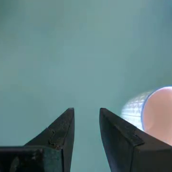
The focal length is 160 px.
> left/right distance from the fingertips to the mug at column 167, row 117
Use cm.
15.0 cm to the right.
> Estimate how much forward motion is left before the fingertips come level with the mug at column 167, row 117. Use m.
0.132 m.
